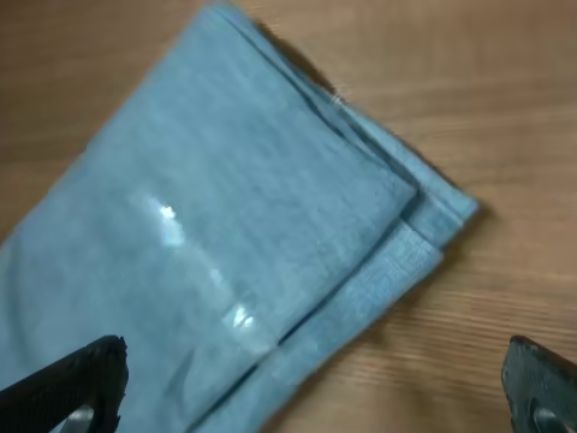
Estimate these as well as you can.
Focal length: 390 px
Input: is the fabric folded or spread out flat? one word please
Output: folded
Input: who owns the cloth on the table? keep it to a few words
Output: can't tell from the photo
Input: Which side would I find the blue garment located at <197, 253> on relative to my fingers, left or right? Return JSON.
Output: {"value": "left"}
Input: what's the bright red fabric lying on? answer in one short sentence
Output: the fabric is actually blue, not red, and it's lying on a brown wood-look surface.
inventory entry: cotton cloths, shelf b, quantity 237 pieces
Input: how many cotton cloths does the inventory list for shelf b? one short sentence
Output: the inventory lists 237 pieces on shelf b.
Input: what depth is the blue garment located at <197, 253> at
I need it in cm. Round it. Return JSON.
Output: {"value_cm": 19}
